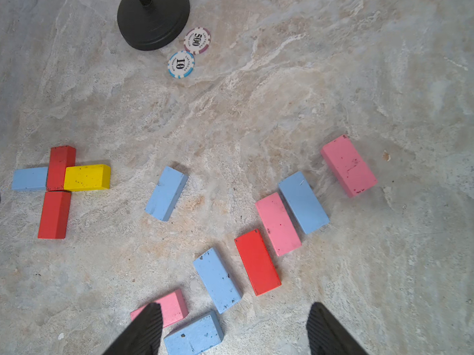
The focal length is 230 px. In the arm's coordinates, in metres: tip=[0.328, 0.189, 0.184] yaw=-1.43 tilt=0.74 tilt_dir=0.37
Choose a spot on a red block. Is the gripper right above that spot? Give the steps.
Red block: pixel (261, 271)
Where the gripper would land: (263, 271)
Error right in the image ~ -0.003 m
Error up in the image ~ 0.000 m
Image right, in the arm's axes = (cos(yaw), sin(yaw)) = (cos(-1.43), sin(-1.43)) = (0.140, -0.990)
Image up, in the arm's axes = (-sin(yaw), cos(yaw)) = (0.990, 0.140)
Move = error right * image right + error up * image up = -0.003 * (0.140, -0.990) + 0.000 * (0.990, 0.140) = (0.000, 0.003) m
Target = tip + move = (0.328, 0.189) + (0.000, 0.003) = (0.328, 0.192) m
Length of the move = sqrt(0.000**2 + 0.003**2) = 0.003 m
Lined up (within 0.02 m)? 0.003 < 0.02, so yes
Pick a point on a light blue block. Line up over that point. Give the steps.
Light blue block: pixel (166, 192)
Where the gripper would land: (263, 271)
Error right in the image ~ -0.117 m
Error up in the image ~ 0.083 m
Image right, in the arm's axes = (cos(yaw), sin(yaw)) = (cos(-1.43), sin(-1.43)) = (0.140, -0.990)
Image up, in the arm's axes = (-sin(yaw), cos(yaw)) = (0.990, 0.140)
Move = error right * image right + error up * image up = -0.117 * (0.140, -0.990) + 0.083 * (0.990, 0.140) = (0.066, 0.127) m
Target = tip + move = (0.328, 0.189) + (0.066, 0.127) = (0.394, 0.316) m
Length of the move = sqrt(0.066**2 + 0.127**2) = 0.143 m
Already lined up (within 0.02 m)? 0.143 >= 0.02, so no
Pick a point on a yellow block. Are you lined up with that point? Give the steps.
Yellow block: pixel (83, 177)
Where the gripper would land: (263, 271)
Error right in the image ~ -0.241 m
Error up in the image ~ 0.108 m
Image right, in the arm's axes = (cos(yaw), sin(yaw)) = (cos(-1.43), sin(-1.43)) = (0.140, -0.990)
Image up, in the arm's axes = (-sin(yaw), cos(yaw)) = (0.990, 0.140)
Move = error right * image right + error up * image up = -0.241 * (0.140, -0.990) + 0.108 * (0.990, 0.140) = (0.073, 0.254) m
Target = tip + move = (0.328, 0.189) + (0.073, 0.254) = (0.401, 0.443) m
Length of the move = sqrt(0.073**2 + 0.254**2) = 0.264 m
Lined up (within 0.02 m)? 0.264 >= 0.02, so no
